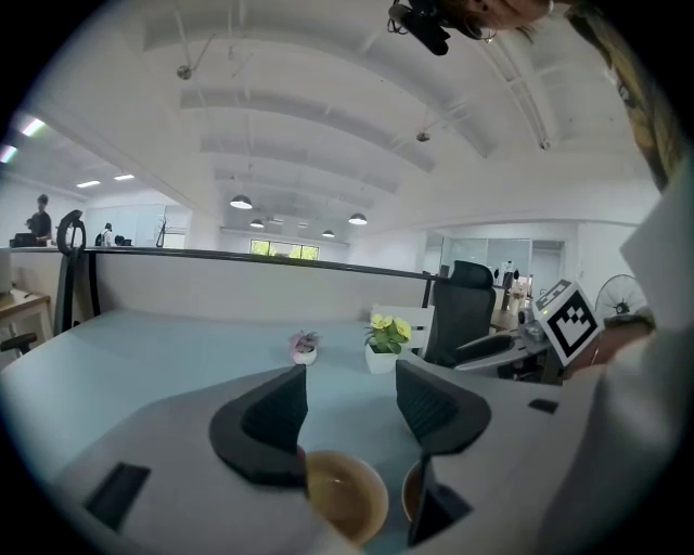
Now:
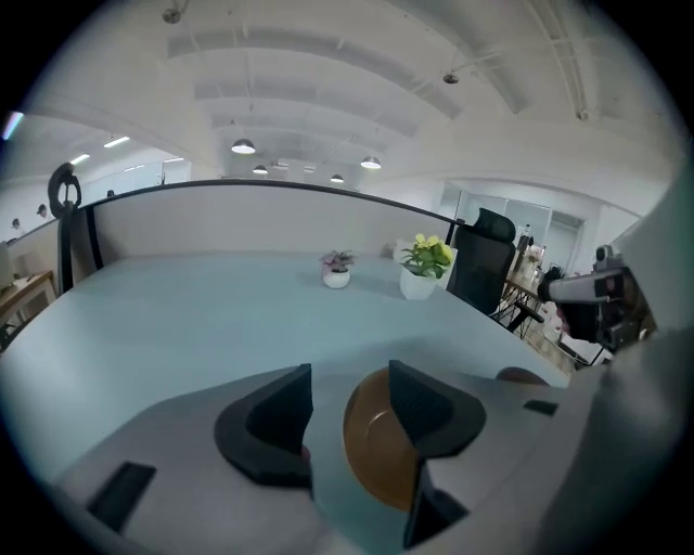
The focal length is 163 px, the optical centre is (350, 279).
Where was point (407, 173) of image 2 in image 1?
[391, 227]
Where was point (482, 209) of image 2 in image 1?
[456, 262]
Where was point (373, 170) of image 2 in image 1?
[360, 226]
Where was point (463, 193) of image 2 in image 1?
[446, 239]
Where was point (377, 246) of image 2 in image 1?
[354, 311]
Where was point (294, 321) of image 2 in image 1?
hidden
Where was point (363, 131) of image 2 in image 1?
[351, 190]
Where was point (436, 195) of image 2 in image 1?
[420, 245]
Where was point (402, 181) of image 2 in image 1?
[388, 234]
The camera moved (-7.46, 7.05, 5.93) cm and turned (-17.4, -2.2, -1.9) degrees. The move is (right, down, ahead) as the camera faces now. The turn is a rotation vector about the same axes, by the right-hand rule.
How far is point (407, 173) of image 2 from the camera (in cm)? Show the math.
In image 1: (391, 227)
Lens distortion: too large to triangulate
Estimated depth ≈ 383.7 cm
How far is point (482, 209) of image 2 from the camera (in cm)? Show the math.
In image 1: (456, 262)
Lens distortion: too large to triangulate
Estimated depth ≈ 81.9 cm
